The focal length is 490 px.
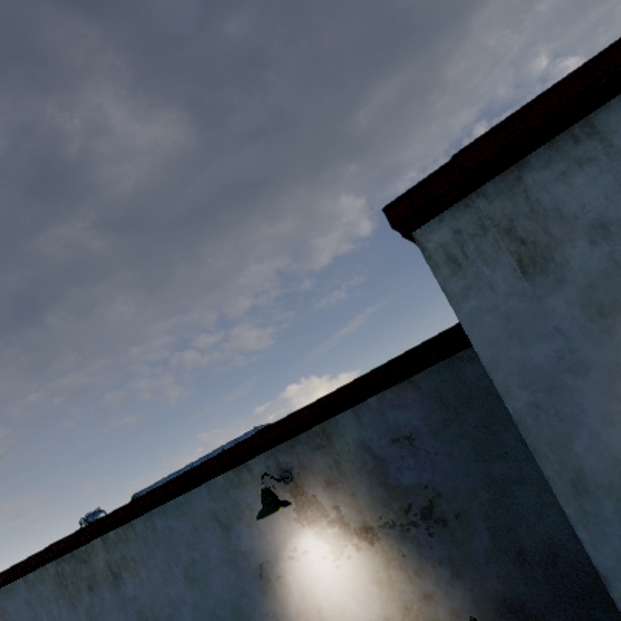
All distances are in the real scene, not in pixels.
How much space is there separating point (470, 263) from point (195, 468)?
189 inches

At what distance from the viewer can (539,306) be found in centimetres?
329

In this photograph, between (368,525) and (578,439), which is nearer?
(578,439)

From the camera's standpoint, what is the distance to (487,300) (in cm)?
345

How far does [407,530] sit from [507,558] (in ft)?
3.34

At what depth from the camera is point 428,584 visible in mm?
5057

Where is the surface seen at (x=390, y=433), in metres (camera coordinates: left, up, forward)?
(-0.87, -1.37, 5.37)

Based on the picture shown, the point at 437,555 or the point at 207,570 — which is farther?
the point at 207,570

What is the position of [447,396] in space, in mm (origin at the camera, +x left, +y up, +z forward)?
(-1415, -909, 5105)

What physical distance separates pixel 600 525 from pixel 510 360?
3.78ft

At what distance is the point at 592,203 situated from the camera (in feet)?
10.5

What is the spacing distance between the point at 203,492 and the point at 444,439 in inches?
136

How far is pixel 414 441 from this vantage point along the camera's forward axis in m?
5.24

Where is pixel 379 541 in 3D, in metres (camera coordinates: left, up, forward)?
(-0.77, -2.60, 5.35)

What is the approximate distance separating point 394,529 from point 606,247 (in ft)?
11.9

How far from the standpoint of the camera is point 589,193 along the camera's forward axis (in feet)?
10.5

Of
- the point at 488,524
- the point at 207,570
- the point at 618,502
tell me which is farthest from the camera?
the point at 207,570

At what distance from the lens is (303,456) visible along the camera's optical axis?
588cm

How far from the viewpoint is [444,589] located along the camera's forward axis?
4.98 metres

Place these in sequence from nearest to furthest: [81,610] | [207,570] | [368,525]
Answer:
[368,525] → [207,570] → [81,610]

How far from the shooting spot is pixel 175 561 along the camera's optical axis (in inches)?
267

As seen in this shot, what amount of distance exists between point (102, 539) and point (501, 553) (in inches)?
239
